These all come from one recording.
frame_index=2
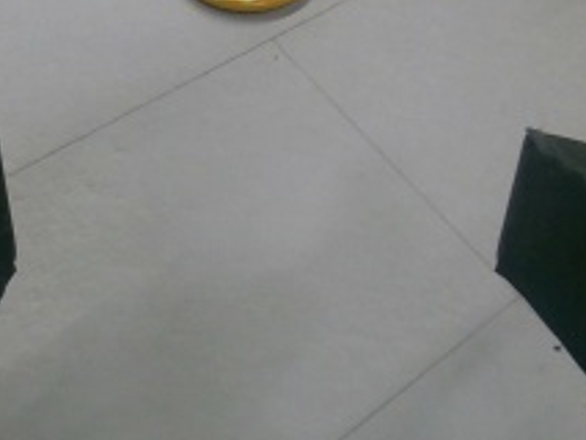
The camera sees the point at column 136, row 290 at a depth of thirteen centimetres.
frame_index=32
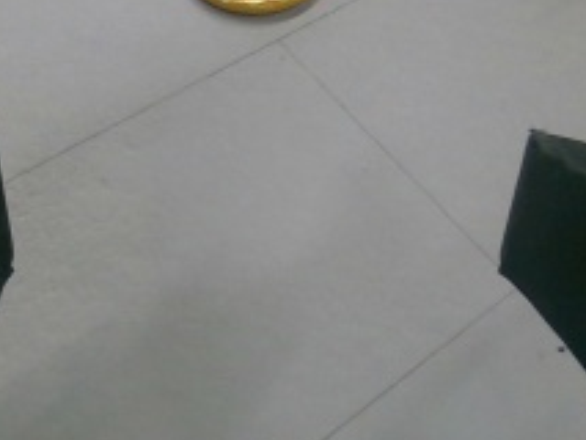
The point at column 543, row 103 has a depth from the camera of seventeen centimetres.
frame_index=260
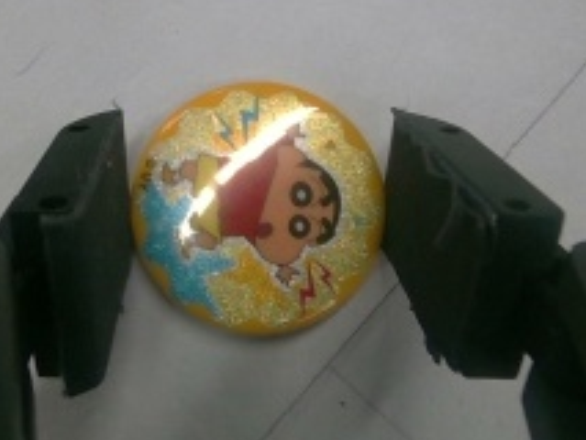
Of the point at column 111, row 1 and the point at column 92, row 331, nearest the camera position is the point at column 92, row 331.
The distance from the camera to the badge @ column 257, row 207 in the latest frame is ten centimetres.
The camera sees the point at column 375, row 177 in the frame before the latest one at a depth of sixteen centimetres.
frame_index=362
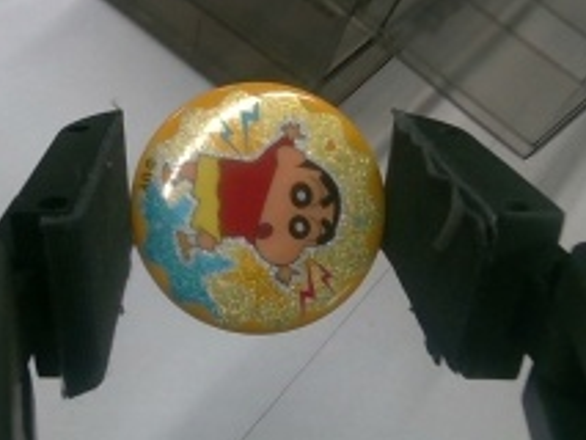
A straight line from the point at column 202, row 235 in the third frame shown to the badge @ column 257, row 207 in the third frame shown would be one centimetre long.
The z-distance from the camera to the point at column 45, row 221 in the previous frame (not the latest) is seven centimetres.
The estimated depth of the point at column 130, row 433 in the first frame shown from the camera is twelve centimetres.
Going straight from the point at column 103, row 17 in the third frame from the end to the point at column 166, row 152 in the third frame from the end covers five centimetres.
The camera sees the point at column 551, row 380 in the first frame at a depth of thirteen centimetres.
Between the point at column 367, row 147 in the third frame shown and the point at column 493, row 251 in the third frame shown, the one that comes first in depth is the point at column 493, row 251 in the third frame shown.
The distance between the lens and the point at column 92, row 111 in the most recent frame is twenty-five centimetres.
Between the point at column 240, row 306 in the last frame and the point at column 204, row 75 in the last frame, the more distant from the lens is the point at column 204, row 75 in the last frame.
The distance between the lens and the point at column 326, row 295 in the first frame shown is fourteen centimetres.
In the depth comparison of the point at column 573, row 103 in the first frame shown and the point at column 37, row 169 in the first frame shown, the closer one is the point at column 37, row 169 in the first frame shown.
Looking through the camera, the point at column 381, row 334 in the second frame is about fourteen centimetres away.
